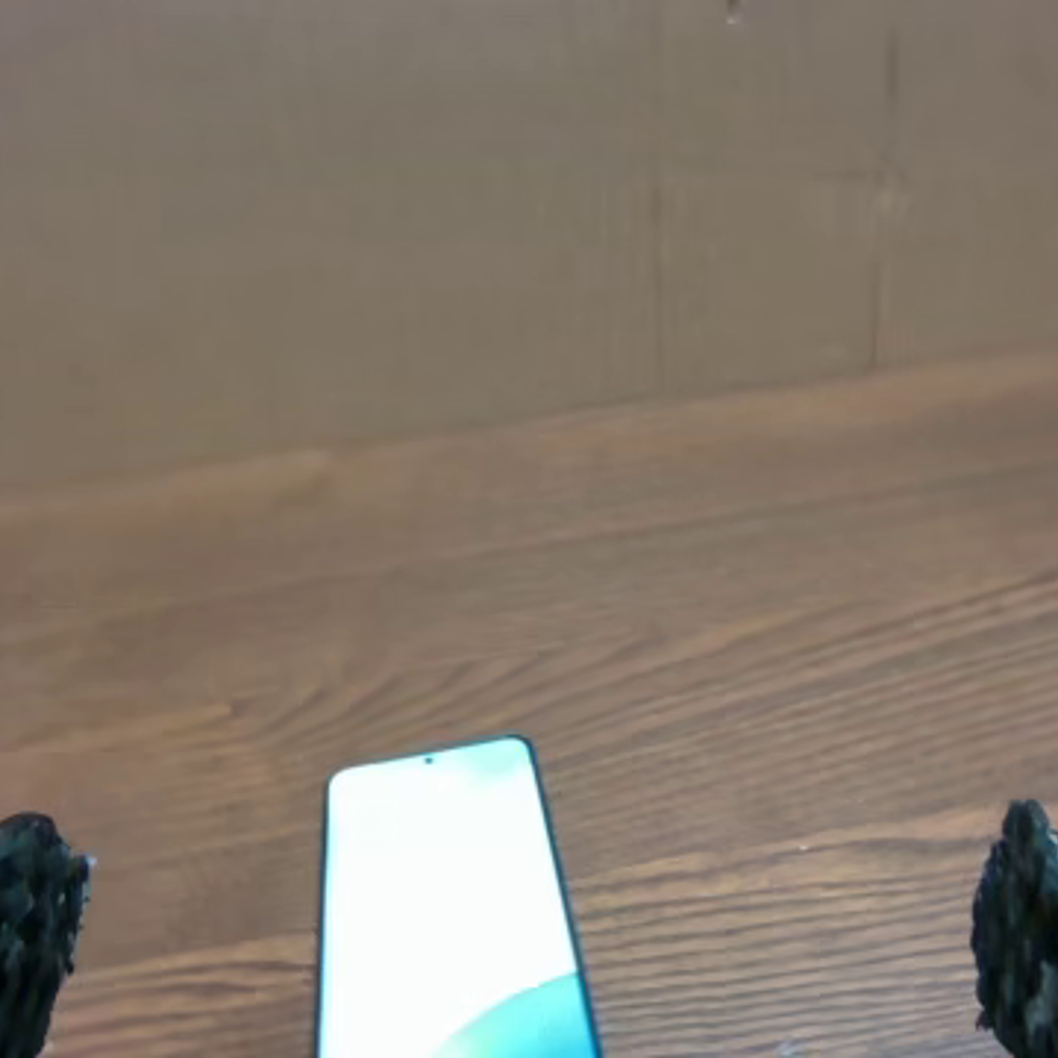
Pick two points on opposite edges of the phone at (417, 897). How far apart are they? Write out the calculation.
Real size ≈ 7.6 cm
Edges: (321, 897), (565, 897)
Apparent size = 565 - 321 = 244 px
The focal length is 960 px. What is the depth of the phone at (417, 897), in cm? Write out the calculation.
Depth = focal length × real size / apparent size = 960 × 7.6 / 244 = 29.9 cm
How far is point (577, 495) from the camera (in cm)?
52.8
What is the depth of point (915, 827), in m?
0.307
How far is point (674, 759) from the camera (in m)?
0.344
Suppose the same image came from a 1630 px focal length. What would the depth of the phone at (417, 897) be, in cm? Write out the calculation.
Depth = focal length × real size / apparent size = 1630 × 7.6 / 244 = 50.8 cm
